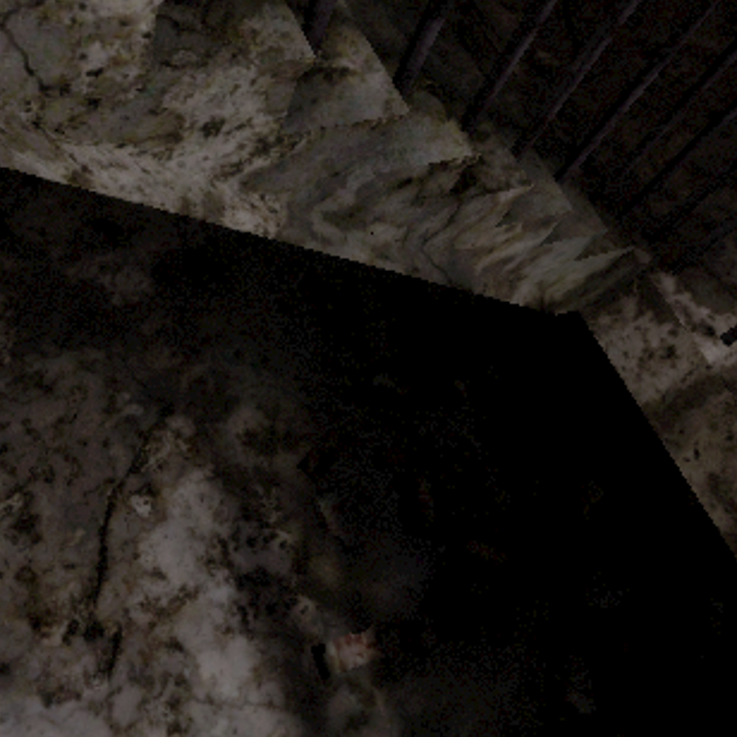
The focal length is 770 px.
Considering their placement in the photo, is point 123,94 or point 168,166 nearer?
point 123,94

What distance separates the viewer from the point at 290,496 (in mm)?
3686

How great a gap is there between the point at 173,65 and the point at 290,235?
1.64 ft

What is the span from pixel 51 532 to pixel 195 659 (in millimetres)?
797

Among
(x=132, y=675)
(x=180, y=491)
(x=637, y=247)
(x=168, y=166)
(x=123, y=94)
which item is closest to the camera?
(x=123, y=94)

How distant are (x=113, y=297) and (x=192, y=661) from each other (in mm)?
1730

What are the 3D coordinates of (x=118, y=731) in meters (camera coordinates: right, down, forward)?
(-0.99, 1.39, 3.07)

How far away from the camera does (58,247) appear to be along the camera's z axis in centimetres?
379

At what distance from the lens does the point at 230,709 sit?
3.25 metres

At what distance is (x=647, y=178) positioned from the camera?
2628 millimetres

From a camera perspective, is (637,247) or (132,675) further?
(132,675)

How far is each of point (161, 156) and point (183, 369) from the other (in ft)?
9.48

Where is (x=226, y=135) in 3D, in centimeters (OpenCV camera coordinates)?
(-19, -31, 98)

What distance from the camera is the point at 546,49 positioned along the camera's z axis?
110 inches

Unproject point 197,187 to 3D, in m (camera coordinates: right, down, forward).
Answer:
(-0.25, -0.26, 1.06)

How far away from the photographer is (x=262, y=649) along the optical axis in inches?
133

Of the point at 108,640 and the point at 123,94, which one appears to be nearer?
the point at 123,94

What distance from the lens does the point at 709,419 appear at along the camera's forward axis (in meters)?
2.42

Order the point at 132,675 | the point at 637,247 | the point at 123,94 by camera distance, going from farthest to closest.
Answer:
the point at 132,675 > the point at 637,247 > the point at 123,94

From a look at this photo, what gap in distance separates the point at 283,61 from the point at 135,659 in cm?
290

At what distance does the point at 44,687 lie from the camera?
3032 millimetres

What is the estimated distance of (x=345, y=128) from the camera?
1088mm

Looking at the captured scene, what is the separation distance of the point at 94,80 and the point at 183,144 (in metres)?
0.19
